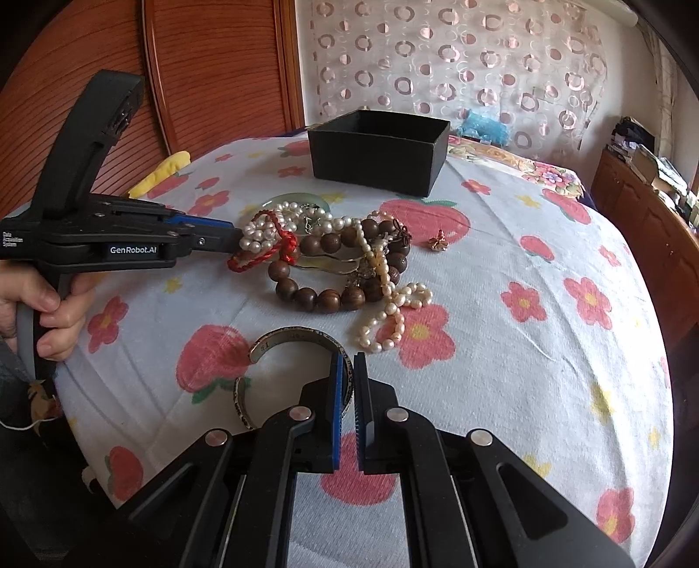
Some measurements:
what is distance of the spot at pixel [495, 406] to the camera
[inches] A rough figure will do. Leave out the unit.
4
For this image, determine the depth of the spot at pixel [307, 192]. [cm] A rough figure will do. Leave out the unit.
25
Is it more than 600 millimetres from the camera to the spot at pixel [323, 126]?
No.
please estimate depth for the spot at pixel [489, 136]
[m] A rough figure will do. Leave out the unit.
1.47
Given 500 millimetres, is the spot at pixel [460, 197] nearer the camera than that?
Yes.
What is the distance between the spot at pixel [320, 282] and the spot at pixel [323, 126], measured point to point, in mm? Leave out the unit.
193
